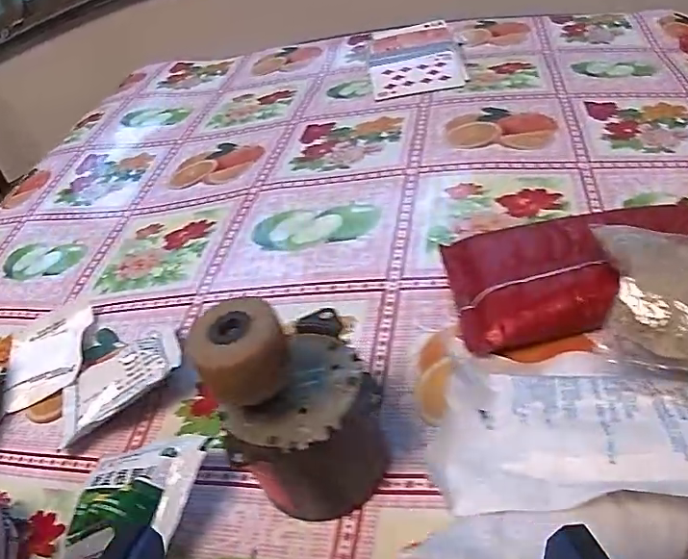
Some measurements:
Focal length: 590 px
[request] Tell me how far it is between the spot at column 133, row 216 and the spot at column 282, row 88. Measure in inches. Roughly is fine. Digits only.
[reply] 10
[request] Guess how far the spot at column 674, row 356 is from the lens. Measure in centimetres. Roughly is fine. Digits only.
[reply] 20
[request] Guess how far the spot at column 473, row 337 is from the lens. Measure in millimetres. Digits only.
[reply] 272
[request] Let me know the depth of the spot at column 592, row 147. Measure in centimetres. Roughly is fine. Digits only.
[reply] 40
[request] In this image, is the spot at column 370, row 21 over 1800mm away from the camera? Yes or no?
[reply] no
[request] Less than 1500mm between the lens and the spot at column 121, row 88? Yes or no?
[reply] yes
